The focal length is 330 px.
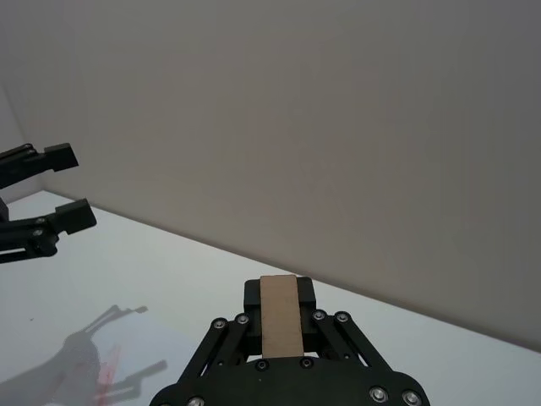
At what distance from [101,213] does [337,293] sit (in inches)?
15.55

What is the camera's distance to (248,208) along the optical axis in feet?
1.397

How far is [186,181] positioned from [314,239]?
19.4 centimetres

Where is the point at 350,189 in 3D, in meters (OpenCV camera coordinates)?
(0.083, -0.014, 0.351)

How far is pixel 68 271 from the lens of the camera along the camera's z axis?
422 mm

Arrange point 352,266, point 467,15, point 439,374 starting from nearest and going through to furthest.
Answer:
point 467,15
point 439,374
point 352,266

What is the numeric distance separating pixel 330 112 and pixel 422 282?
0.676 ft

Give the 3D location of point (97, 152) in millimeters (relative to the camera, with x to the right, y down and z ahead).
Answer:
(-273, -79, 515)

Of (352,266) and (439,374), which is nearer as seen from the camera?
(439,374)

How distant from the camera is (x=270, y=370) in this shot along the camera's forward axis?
106 mm

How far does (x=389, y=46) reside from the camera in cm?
28.0

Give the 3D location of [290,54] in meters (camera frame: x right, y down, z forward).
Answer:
(0.018, -0.144, 0.321)

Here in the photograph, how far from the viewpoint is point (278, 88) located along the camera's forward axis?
341mm

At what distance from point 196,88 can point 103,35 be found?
140 mm

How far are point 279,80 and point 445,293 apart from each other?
0.283 m

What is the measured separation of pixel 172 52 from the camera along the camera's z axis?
0.377 meters

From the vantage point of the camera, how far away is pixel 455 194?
305 mm

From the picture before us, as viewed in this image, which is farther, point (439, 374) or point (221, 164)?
point (221, 164)

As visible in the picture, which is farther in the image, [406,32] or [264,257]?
[264,257]

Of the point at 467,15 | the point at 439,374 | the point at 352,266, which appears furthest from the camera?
the point at 352,266

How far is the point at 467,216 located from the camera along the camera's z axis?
0.308m

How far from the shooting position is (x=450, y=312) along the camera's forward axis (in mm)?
356

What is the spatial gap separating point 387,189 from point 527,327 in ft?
0.629
